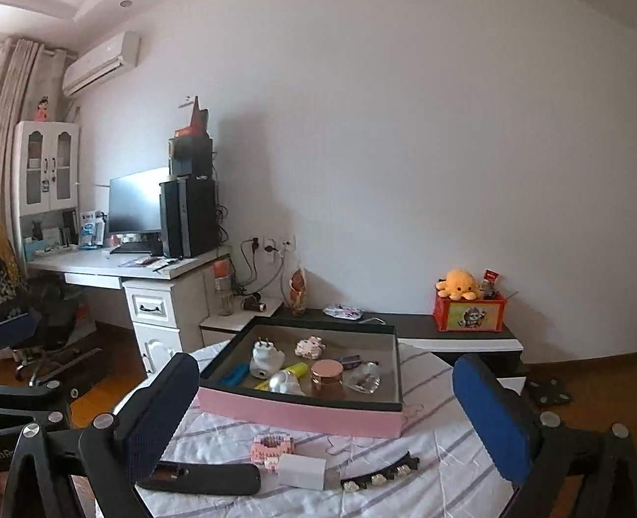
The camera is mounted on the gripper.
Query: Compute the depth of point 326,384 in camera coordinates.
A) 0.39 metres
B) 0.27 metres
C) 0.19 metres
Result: A
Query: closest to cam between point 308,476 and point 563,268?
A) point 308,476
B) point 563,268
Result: A
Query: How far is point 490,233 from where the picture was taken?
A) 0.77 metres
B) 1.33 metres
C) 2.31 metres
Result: B
